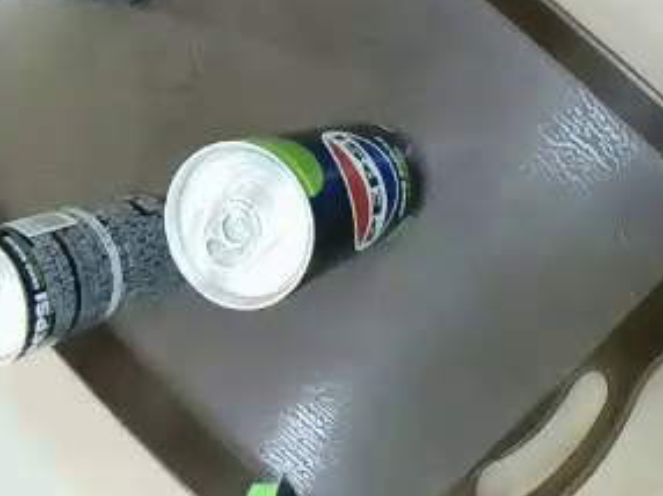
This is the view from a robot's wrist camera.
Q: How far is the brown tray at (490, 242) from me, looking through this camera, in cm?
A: 35 cm
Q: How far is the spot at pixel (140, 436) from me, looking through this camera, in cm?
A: 41 cm
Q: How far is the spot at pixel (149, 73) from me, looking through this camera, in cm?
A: 39 cm
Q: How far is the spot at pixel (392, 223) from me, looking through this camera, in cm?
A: 33 cm
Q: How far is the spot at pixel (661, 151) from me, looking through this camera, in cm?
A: 31 cm
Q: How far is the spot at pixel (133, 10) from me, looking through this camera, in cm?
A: 39 cm
